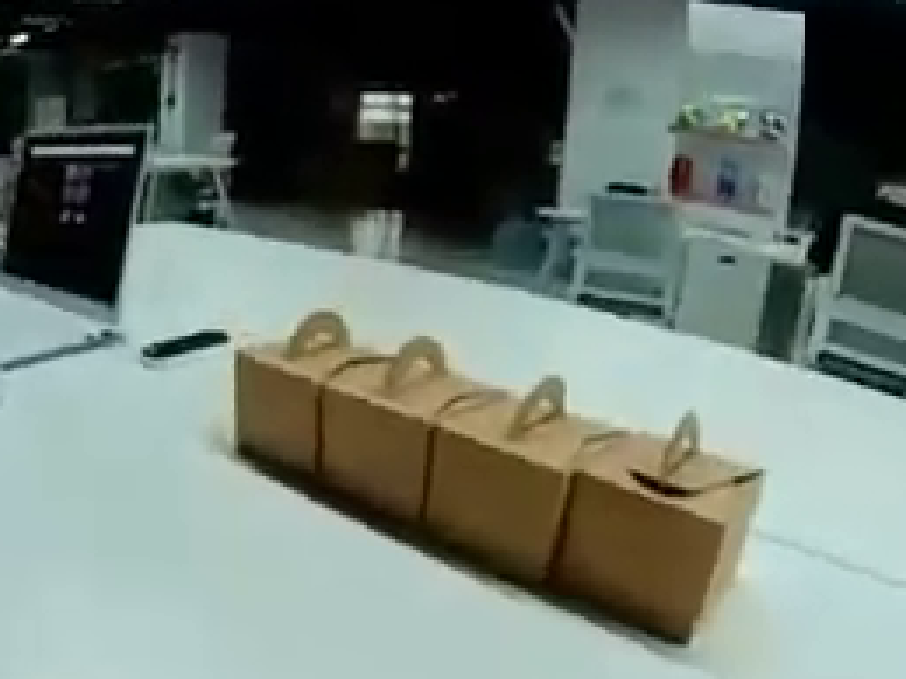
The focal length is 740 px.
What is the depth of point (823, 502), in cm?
57.4
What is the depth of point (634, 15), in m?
4.751
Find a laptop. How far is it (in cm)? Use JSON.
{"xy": [75, 197], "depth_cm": 91.1}
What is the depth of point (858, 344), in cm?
224.9
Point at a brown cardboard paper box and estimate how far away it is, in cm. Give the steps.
Location: (379, 407)
Edges: (344, 495), (437, 343)
Apparent size = √((437 - 344)² + (495 - 343)²) = 178 px
Real size ≈ 12.8 cm
Distance = focal length × real size / apparent size = 740 × 12.8 / 178 = 53.2 cm
